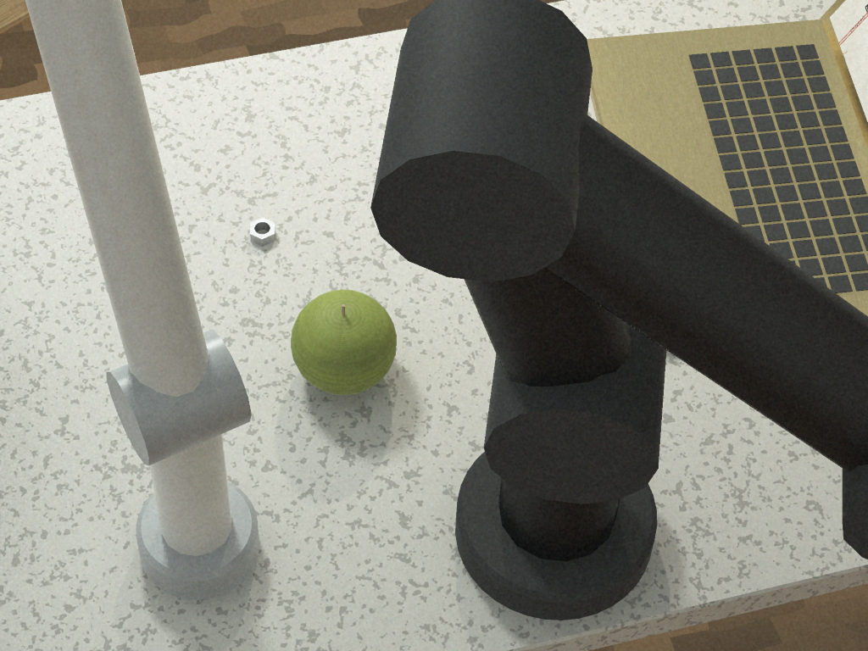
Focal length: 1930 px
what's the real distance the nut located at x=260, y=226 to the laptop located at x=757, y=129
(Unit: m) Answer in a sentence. Going straight from the nut located at x=260, y=226 to the laptop located at x=757, y=129 covers 0.42 m.
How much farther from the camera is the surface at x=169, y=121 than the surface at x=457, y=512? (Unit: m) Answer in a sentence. The depth gap between the surface at x=457, y=512 and the farther surface at x=169, y=121 is 0.25 m.
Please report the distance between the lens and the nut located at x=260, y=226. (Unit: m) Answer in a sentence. The estimated depth of the nut located at x=260, y=226 from the camera is 1.54 m.
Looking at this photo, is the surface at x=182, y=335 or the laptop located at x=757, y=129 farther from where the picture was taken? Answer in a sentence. Comparing the surface at x=182, y=335 with the laptop located at x=757, y=129, the object at greater depth is the laptop located at x=757, y=129.
